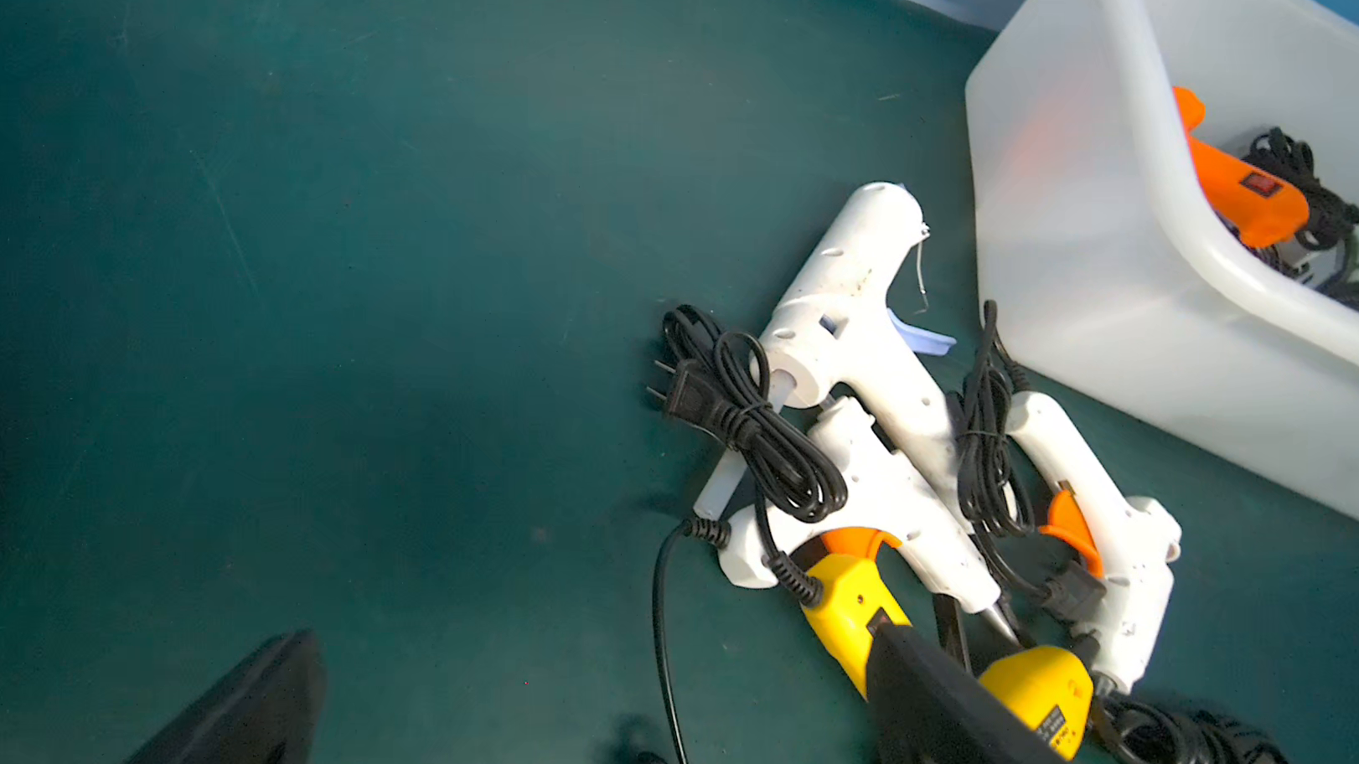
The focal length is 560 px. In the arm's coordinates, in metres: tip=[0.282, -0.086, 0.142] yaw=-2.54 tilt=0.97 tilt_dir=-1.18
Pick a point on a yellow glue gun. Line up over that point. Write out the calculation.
Yellow glue gun: at (850, 601)
Spot straight below the gripper: (502, 618)
Offset right in the image ~ 0.119 m
Offset up in the image ~ 0.004 m
Image right, in the arm's axes = (cos(yaw), sin(yaw)) = (cos(-2.54), sin(-2.54)) = (-0.824, -0.566)
Image up, in the arm's axes = (-sin(yaw), cos(yaw)) = (0.566, -0.824)
Move = offset right * image right + offset up * image up = 0.119 * (-0.824, -0.566) + 0.004 * (0.566, -0.824) = (-0.096, -0.071) m
New position = tip + move = (0.282, -0.086) + (-0.096, -0.071) = (0.186, -0.157) m
Length of the move = sqrt((-0.096)**2 + (-0.071)**2) = 0.119 m
Lined up before moving (within 0.02 m)? 0.119 >= 0.02, so no
